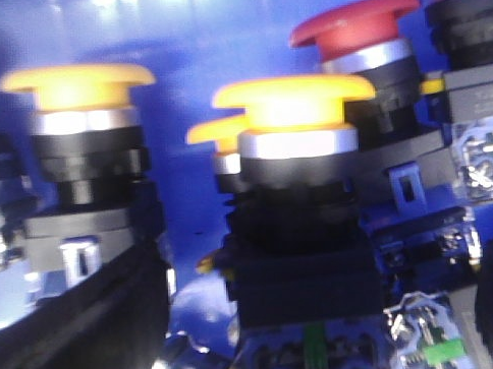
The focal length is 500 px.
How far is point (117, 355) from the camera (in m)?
0.088
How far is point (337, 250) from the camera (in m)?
0.113
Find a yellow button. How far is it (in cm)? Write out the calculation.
Location: (83, 86)
Edge pixels: (75, 65), (78, 109)
Span in pixels = sqrt((78 - 75)**2 + (109 - 65)**2) = 44 px
Physical span ~ 1.2 cm
Distance from the camera = focal length * physical span / span in pixels = 500 * 1.2 / 44 = 13.6 cm
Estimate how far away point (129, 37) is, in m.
0.164
